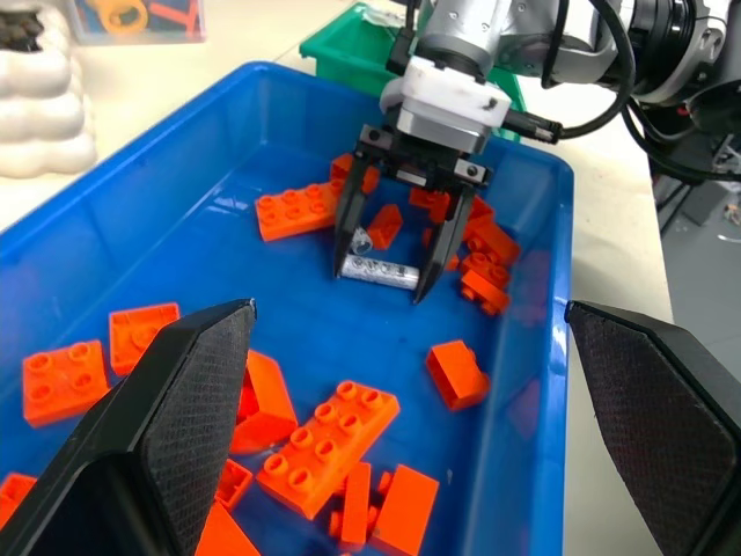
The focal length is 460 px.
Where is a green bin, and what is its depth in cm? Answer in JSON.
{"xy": [361, 39], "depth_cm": 40.2}
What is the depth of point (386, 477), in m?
0.188
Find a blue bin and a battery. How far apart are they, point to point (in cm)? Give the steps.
Blue bin: at (158, 226), depth ≈ 25.9 cm
Battery: at (364, 269), depth ≈ 26.4 cm
Difference across the image ≈ 12.0 cm
Depth difference = 26.4 − 25.9 = 0.5 cm
Straight-line distance = √(difference across the image² + depth difference²) = √(12.0² + 0.5²) = 12.0 cm
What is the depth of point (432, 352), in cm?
23.2
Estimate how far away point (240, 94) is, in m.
0.302
